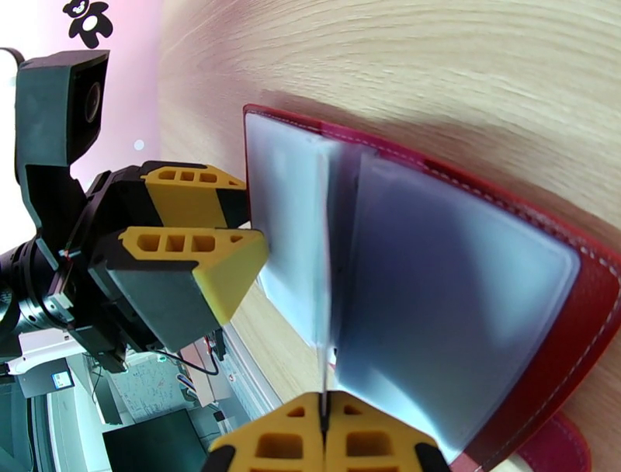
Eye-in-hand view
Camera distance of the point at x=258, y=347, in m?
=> It's roughly 0.247 meters from the lens.
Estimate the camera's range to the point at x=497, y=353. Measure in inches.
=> The camera is 2.5 inches from the point at x=497, y=353.
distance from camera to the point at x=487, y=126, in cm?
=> I'd estimate 6.0 centimeters.
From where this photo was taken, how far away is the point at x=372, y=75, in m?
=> Close to 0.084 meters.
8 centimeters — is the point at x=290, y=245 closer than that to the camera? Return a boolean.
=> False
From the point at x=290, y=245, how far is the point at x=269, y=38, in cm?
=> Looks like 9.5 centimeters.
